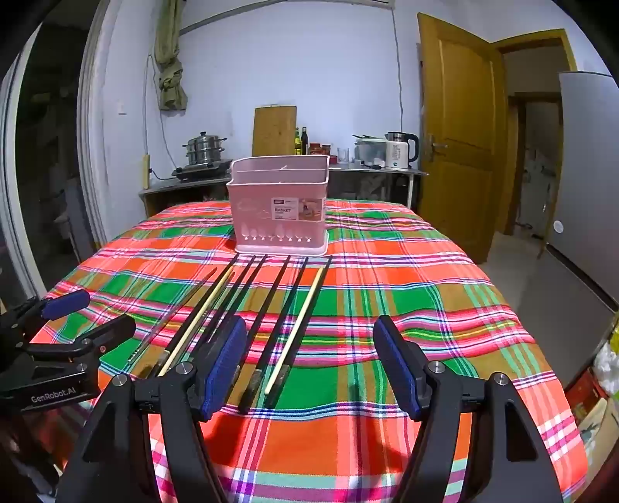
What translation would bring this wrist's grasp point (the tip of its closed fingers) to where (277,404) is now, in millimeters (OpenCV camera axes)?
(-22, 64, 13)

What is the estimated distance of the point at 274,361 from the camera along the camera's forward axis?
0.589ft

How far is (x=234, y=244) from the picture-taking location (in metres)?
0.387

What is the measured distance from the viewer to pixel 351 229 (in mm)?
427

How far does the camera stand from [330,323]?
22.2 cm

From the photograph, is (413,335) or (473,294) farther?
(473,294)

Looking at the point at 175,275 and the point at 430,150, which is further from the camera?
the point at 430,150

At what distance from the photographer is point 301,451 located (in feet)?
0.353

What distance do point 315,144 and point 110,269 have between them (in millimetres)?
1557

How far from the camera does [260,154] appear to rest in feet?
5.170

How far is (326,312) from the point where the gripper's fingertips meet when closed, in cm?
10.8

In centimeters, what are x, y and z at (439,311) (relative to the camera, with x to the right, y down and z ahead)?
(14.0, 5.4, 22.1)

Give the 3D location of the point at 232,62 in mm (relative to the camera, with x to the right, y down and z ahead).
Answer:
(-565, -1485, 1260)

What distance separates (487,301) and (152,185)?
1776mm

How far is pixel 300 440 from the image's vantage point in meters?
0.115

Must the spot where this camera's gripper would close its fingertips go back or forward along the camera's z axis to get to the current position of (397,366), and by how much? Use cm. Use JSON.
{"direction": "back", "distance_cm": 4.9}

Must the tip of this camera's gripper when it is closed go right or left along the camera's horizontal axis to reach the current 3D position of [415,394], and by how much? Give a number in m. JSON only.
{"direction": "right", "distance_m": 0.035}

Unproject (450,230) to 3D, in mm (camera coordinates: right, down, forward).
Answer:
(1050, -218, 1515)

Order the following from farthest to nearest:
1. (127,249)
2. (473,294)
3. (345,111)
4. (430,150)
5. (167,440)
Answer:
(345,111) → (430,150) → (127,249) → (473,294) → (167,440)

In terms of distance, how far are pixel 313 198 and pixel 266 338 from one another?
0.626 feet

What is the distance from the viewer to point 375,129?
5.021 ft

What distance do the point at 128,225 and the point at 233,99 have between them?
1.152 m

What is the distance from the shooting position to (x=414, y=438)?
10.8 centimetres

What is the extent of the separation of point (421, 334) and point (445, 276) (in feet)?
0.377

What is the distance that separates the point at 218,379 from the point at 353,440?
98 mm

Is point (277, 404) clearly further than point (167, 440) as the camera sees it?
Yes

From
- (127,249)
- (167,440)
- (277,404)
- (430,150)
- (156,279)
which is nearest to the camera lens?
(167,440)
